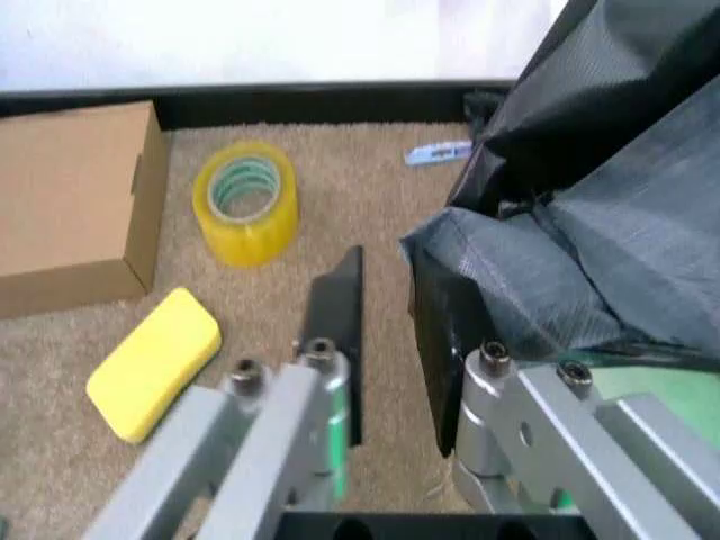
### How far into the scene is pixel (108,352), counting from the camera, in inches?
14.7 in

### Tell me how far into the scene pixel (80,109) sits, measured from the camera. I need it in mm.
455 mm

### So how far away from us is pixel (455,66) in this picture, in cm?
50.0 cm

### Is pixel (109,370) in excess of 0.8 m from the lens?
no

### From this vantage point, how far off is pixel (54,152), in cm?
41.9 cm

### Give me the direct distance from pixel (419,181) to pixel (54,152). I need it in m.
0.445 m

